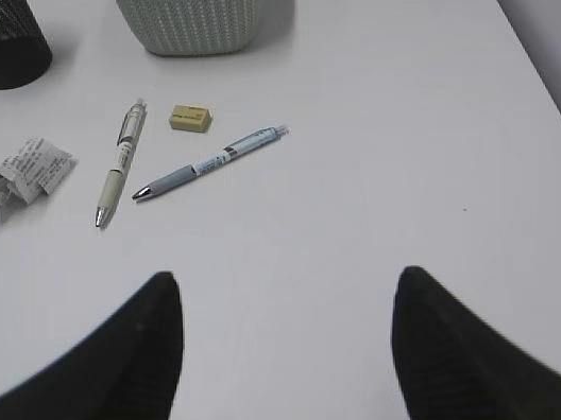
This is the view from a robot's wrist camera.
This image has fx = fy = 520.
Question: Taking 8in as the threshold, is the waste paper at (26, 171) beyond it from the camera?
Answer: yep

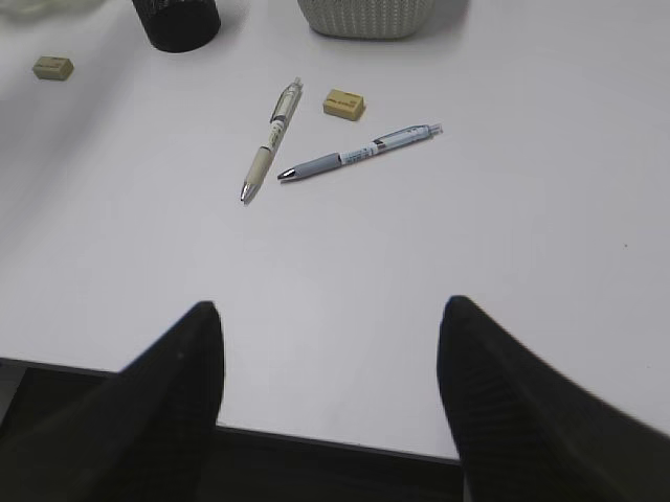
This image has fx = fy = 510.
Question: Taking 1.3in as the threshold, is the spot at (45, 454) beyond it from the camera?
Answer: yep

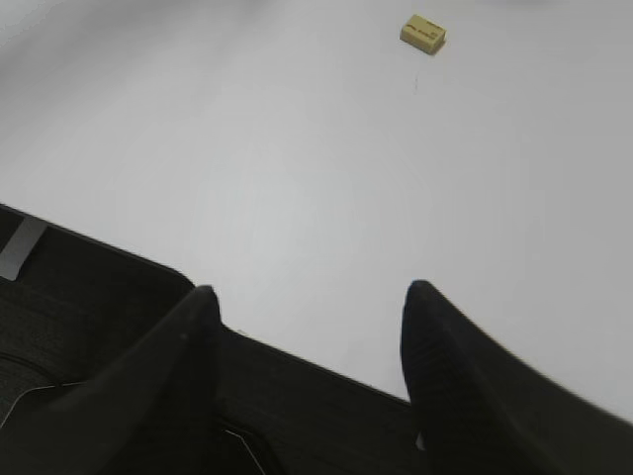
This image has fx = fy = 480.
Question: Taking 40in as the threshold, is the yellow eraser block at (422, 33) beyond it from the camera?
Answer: nope

